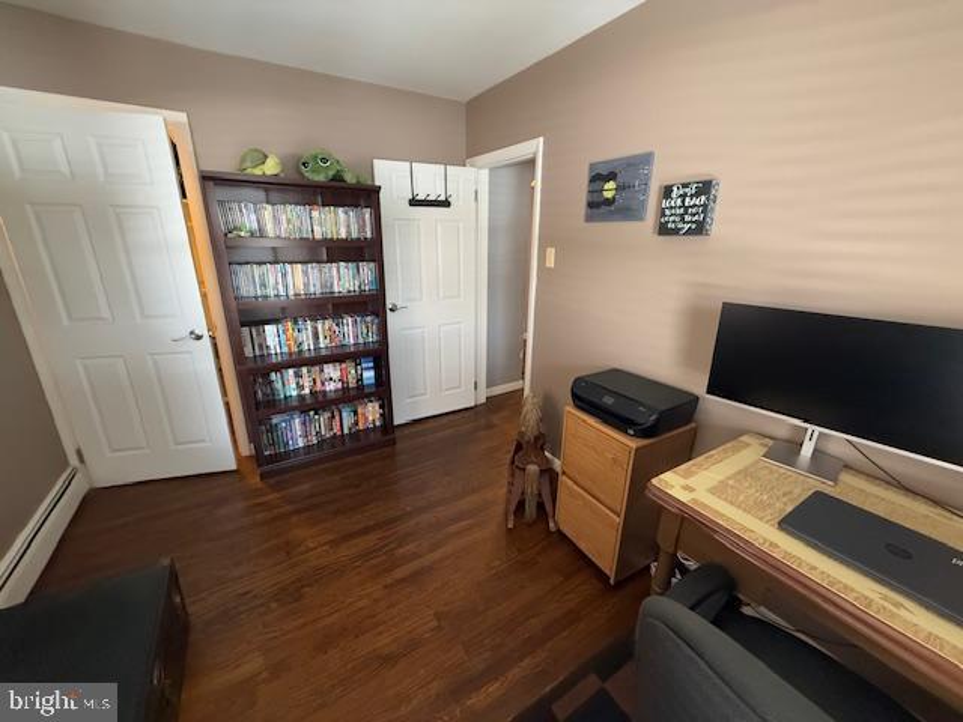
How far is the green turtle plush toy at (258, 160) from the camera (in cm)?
215.8
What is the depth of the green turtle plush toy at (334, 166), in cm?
228.9
